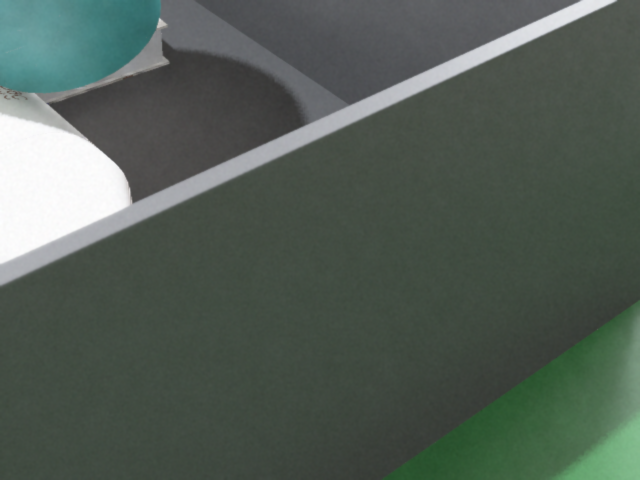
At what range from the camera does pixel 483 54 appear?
0.729ft

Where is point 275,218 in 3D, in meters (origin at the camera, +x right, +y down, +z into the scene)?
(-0.008, -0.004, 0.202)

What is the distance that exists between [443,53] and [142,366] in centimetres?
19.9

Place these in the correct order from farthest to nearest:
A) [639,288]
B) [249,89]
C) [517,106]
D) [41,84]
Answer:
1. [249,89]
2. [639,288]
3. [41,84]
4. [517,106]

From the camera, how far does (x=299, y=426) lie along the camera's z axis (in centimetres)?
24.7

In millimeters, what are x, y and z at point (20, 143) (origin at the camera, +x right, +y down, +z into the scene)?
(-82, -26, 305)

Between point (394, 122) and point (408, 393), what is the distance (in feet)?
0.287

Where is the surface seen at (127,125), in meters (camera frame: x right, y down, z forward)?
(-0.069, -0.041, 0.401)

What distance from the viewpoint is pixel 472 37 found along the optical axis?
352 mm

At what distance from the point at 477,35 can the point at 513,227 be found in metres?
0.104

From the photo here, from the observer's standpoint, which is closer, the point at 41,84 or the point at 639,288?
the point at 41,84

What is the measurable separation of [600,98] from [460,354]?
0.236 ft

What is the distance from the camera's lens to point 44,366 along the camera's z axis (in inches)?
7.16

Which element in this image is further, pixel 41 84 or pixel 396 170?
pixel 41 84

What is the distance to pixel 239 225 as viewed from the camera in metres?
0.196

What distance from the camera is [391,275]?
240 millimetres

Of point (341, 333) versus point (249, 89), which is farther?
point (249, 89)

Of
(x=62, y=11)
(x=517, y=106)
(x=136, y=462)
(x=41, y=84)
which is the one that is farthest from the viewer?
(x=41, y=84)

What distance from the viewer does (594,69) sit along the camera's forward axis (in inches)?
9.89

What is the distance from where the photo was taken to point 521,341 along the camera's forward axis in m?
0.303

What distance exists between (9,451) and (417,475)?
0.435ft

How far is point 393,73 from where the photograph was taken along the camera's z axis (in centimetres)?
38.9

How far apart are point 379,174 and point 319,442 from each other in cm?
7.3
